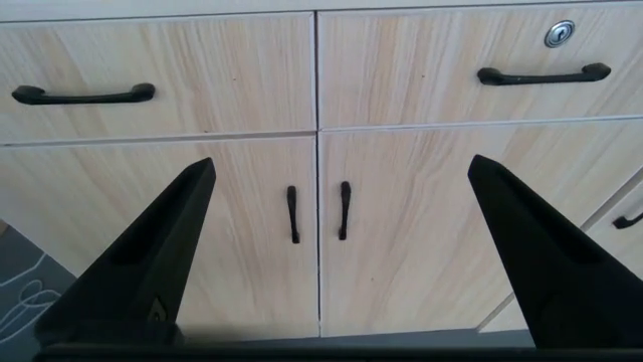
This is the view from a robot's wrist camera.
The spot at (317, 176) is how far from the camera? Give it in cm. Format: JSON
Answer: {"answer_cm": 45.4}
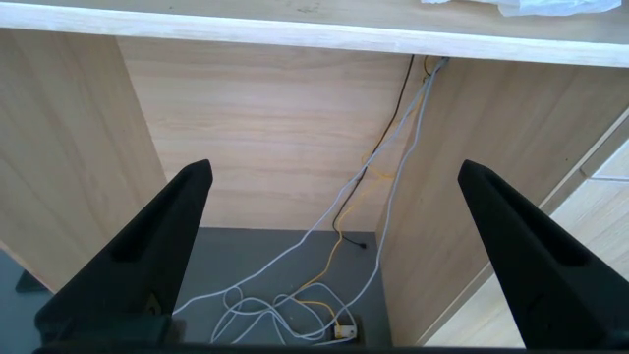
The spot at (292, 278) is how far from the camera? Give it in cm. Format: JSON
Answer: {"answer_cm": 112.8}
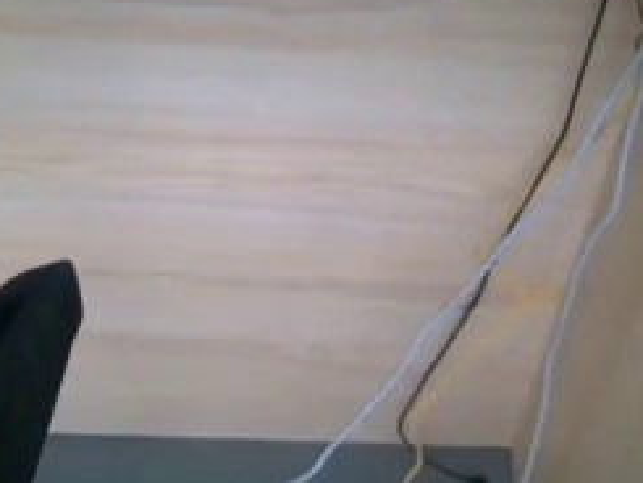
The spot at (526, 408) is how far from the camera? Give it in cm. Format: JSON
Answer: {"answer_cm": 117.1}
